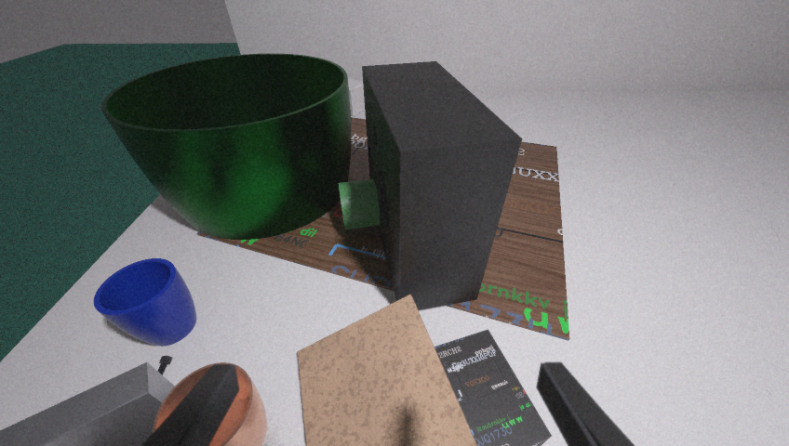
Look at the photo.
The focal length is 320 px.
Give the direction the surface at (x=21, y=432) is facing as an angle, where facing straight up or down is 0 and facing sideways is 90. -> Approx. 0 degrees
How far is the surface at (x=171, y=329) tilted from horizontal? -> Approx. 81 degrees
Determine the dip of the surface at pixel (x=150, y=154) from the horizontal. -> Approx. 88 degrees
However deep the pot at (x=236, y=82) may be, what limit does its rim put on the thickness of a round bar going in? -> Approx. 24.4 cm
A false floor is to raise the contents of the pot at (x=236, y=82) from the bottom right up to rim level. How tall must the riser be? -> Approx. 14.0 cm
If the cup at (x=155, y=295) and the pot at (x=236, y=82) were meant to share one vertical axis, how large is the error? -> Approx. 22.2 cm
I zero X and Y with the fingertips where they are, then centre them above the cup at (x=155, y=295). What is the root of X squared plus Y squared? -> Approx. 23.2 cm
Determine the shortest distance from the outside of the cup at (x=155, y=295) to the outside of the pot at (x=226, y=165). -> Approx. 7.2 cm
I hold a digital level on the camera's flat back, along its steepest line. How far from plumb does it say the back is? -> Approx. 42 degrees
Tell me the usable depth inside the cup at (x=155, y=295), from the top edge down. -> Approx. 5.8 cm
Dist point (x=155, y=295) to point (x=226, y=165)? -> Approx. 12.2 cm
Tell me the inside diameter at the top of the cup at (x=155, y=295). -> Approx. 4.8 cm
